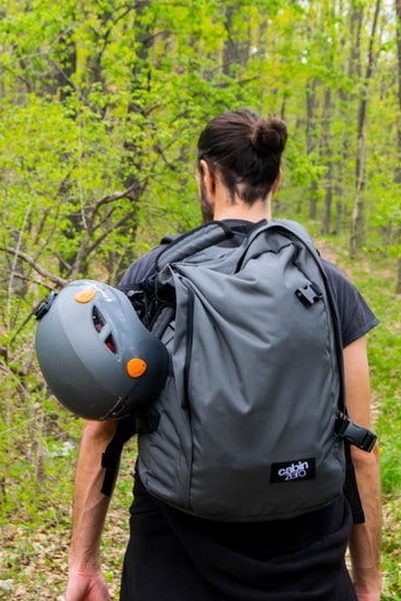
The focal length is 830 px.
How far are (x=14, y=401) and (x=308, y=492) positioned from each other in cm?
551

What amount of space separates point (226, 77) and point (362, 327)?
9.12 meters

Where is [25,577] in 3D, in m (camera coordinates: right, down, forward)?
(-1.17, 1.86, 5.74)

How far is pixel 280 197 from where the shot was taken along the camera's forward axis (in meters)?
31.2

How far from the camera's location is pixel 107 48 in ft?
33.6

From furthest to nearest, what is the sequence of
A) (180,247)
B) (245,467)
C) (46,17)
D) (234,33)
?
(234,33), (46,17), (180,247), (245,467)

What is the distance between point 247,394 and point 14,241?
6.19 m

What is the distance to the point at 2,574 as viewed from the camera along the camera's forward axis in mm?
5765

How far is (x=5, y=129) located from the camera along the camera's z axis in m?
7.81

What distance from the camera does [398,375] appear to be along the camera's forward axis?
1272cm

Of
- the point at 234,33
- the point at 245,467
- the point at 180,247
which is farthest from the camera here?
the point at 234,33

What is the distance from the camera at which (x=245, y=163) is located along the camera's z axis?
2.16 metres

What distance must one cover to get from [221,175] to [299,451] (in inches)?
30.9

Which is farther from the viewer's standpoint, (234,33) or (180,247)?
(234,33)

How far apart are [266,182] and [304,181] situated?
9.47 metres

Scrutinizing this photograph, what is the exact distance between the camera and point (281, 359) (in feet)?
5.80

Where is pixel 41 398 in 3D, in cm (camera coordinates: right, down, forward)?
(-126, 77, 665)

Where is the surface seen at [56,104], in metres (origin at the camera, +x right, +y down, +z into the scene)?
(-1.48, -2.02, 8.44)

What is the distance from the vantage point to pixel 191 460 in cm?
177

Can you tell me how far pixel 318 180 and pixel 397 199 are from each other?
9.21 feet

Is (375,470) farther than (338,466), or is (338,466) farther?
(375,470)

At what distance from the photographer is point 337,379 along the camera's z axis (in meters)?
1.94

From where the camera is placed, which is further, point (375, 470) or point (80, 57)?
point (80, 57)
